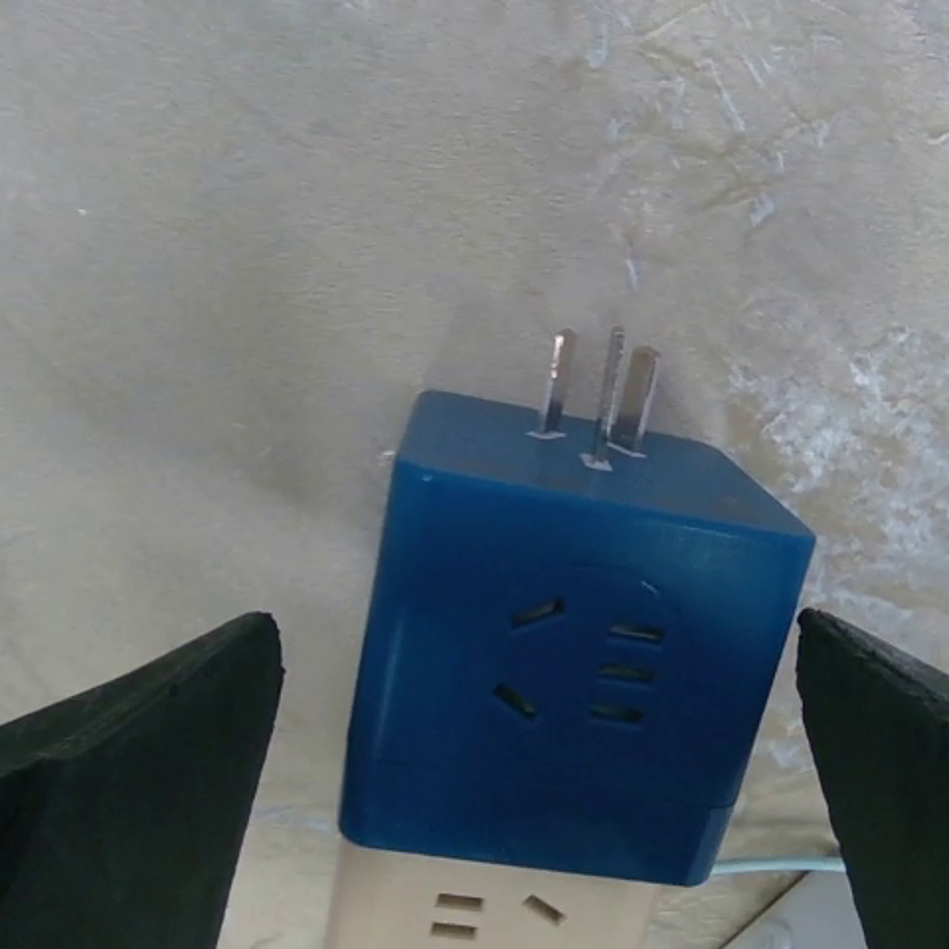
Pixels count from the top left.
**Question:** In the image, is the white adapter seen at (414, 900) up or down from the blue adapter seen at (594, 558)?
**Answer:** Down

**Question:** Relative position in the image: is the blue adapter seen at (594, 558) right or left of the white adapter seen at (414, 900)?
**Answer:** Right

